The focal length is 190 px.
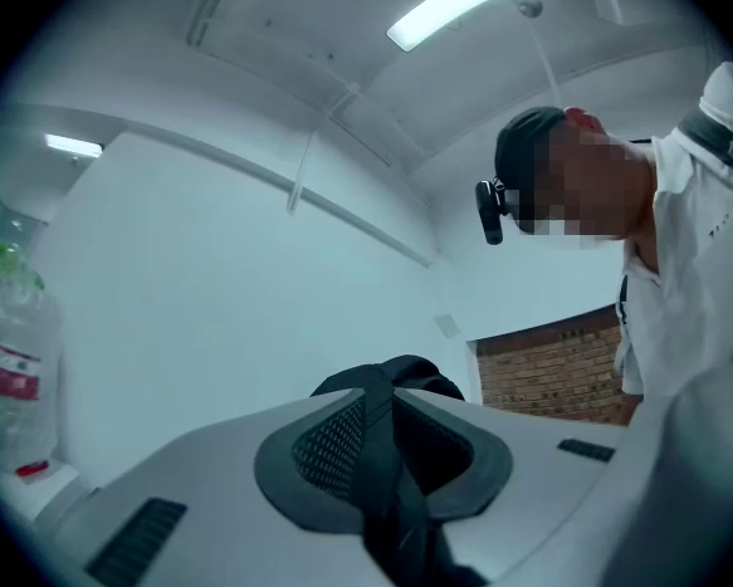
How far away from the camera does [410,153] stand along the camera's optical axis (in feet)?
5.381

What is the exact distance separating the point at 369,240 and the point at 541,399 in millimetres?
1697

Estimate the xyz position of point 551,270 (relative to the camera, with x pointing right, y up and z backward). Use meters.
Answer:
(1.329, 0.174, -1.022)

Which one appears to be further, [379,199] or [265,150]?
[379,199]

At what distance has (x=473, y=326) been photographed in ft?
4.623

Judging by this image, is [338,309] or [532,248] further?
[532,248]

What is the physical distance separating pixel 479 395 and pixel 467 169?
2230mm

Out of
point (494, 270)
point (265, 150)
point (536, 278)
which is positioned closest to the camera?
point (265, 150)

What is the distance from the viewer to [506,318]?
122.7 centimetres

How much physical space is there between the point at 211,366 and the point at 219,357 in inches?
1.51

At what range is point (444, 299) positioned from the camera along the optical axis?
1572 mm

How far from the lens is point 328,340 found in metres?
0.828

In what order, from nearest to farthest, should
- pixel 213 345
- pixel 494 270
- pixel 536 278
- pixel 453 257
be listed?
pixel 213 345
pixel 536 278
pixel 494 270
pixel 453 257

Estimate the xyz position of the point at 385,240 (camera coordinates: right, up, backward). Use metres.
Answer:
(0.135, 0.387, -1.356)

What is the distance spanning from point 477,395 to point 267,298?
1621 millimetres

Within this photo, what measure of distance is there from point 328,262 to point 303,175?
541 mm

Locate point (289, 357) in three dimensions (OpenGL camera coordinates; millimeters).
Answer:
(-299, -247, -694)

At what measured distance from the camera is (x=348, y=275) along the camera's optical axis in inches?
40.41

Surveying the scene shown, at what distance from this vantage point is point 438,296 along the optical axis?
1580 millimetres

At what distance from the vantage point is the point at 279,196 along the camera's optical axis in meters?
0.882

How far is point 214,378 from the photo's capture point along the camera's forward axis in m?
0.500

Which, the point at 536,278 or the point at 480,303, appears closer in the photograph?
the point at 536,278

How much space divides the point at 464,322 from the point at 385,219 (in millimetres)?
1060
